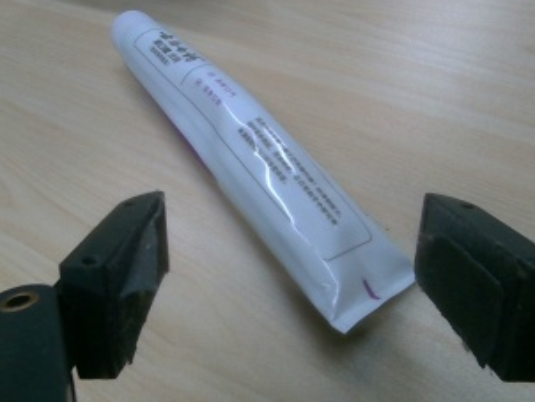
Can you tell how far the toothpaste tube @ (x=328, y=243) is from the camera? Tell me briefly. About 4.7 inches from the camera.
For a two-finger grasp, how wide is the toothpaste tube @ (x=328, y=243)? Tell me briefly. Somewhere near 1.2 inches.
